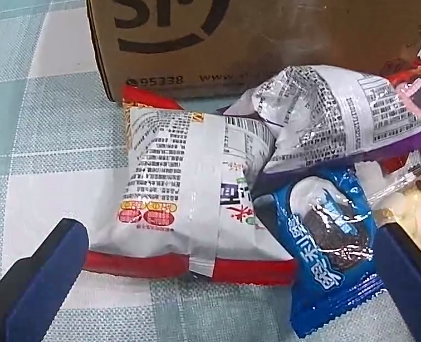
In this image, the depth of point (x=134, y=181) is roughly 15.7 cm.
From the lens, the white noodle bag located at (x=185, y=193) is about 15.2 cm away.
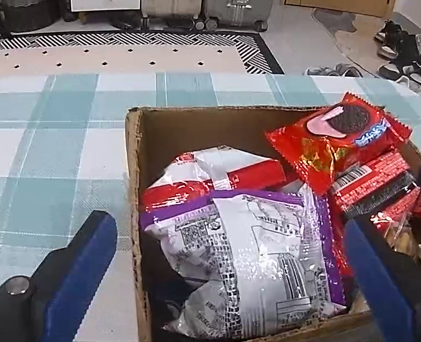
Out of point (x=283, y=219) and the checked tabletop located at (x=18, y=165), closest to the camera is point (x=283, y=219).
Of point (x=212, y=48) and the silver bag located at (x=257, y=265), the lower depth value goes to the silver bag located at (x=257, y=265).
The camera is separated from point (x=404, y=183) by 21.6 cm.
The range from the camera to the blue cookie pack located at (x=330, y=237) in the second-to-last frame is 17.3 cm.
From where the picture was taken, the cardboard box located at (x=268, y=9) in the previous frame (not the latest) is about 17.7 cm away.
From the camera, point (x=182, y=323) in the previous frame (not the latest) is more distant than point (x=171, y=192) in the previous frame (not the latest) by 2.6 cm.
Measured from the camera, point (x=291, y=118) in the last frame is 27.8 cm away.
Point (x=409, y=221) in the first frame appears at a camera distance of 19.2 cm.
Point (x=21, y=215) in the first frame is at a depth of 19.8 cm.
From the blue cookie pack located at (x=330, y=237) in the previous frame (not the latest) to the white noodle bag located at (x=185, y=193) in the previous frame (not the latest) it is 8.2 cm.
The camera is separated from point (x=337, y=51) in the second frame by 193.5 cm.
